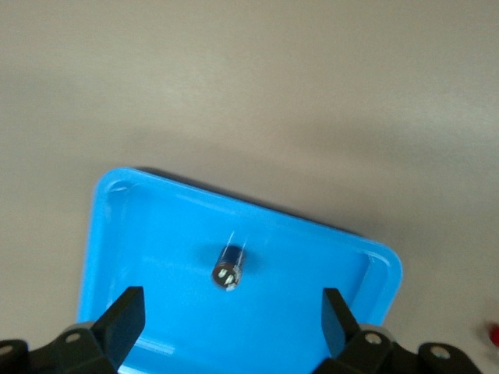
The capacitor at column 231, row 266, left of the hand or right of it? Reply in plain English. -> To reach the capacitor at column 231, row 266, the hand has to go left.
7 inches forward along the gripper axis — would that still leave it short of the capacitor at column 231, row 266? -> no
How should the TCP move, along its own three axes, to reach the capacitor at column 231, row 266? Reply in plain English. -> Measured from the fingertips in the tool frame, the capacitor at column 231, row 266 lies 0.4 inches to the left, 1.0 inches down and 5.4 inches forward.
